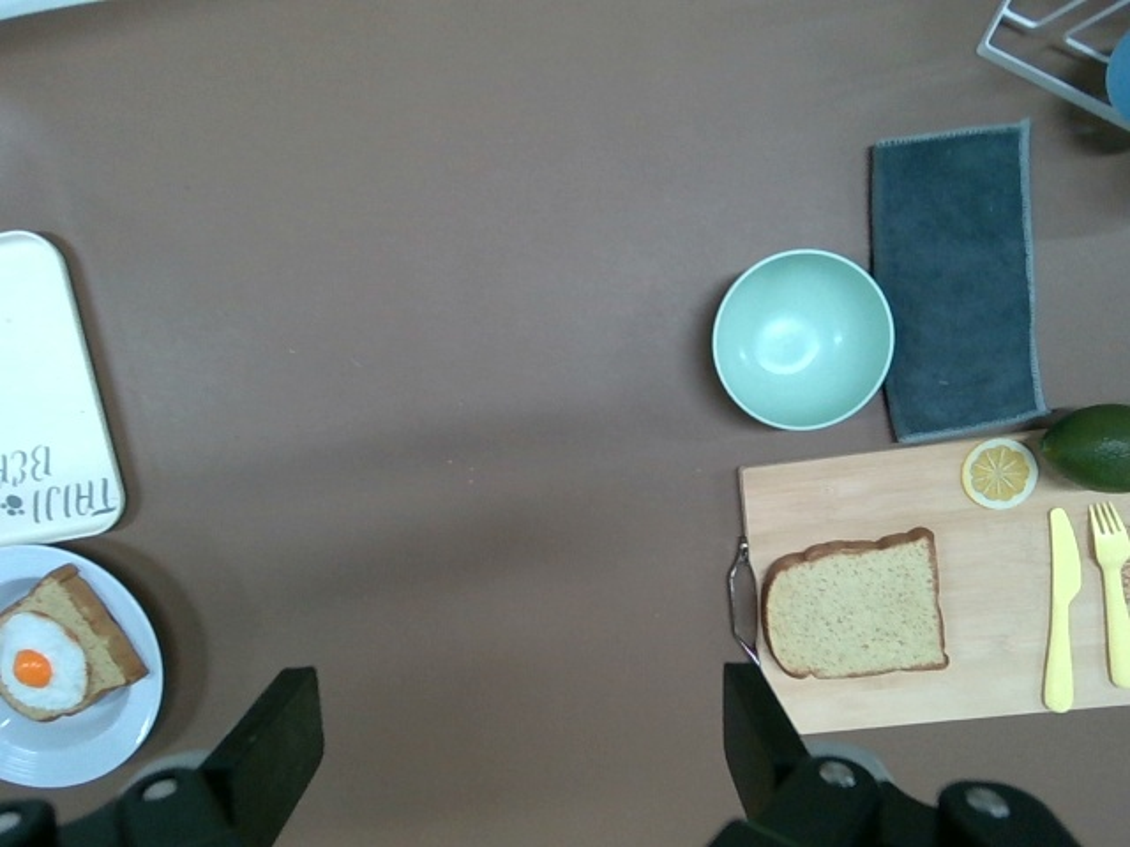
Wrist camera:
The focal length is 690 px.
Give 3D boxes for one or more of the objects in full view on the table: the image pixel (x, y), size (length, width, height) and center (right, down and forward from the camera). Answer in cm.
1. mint green bowl: [802, 339], [13.4, 12.6, 4.4], [18.1, -6.3, 53.4] cm

